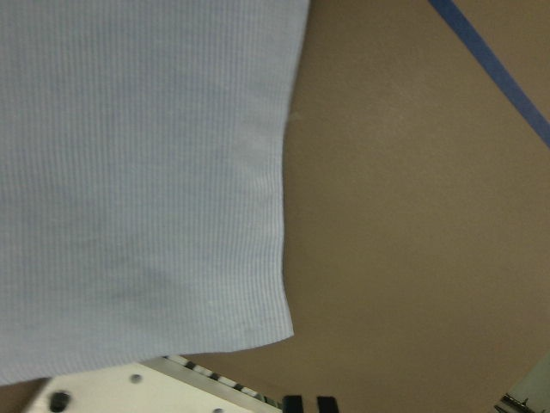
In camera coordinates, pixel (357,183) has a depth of 25.0 cm.
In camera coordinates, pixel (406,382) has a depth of 31.4 cm.
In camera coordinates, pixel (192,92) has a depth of 20.3 cm.
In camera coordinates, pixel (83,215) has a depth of 21.1 cm.
